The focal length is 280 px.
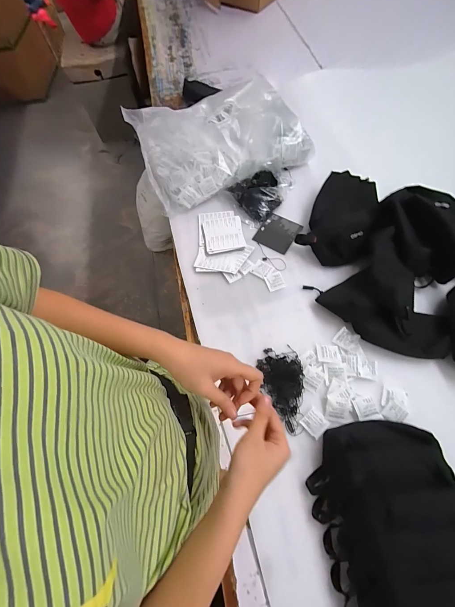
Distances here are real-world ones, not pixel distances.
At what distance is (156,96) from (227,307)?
892 mm

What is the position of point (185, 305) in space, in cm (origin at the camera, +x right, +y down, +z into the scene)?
(-9.5, 0.3, 61.5)

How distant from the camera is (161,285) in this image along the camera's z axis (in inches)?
61.46

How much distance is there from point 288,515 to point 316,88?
1283mm

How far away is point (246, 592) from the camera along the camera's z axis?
411 mm

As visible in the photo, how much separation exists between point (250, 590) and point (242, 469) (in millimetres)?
267

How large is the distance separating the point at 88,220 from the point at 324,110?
149.3cm

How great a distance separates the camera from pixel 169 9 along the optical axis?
52.73 inches

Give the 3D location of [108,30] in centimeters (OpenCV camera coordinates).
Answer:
(-78.0, -179.2, 178.5)

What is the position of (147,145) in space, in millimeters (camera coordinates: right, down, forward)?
(-225, -446, 773)

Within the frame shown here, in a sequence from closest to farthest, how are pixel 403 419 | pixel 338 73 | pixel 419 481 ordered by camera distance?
pixel 419 481 < pixel 403 419 < pixel 338 73

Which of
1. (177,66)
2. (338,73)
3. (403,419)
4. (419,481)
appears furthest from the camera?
(177,66)

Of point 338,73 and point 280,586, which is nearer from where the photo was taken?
point 280,586

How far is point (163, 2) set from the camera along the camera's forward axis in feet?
4.564

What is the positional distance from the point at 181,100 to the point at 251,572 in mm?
1239

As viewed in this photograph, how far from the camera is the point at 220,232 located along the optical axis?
0.676m

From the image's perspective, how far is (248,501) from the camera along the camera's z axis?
0.942 ft

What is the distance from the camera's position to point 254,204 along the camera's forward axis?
2.248 ft

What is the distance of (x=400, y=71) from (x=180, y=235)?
1.057m

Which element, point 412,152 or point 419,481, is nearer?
point 419,481

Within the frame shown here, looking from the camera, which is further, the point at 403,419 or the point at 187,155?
the point at 187,155

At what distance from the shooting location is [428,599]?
0.332 meters

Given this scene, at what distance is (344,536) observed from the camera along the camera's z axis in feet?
1.352
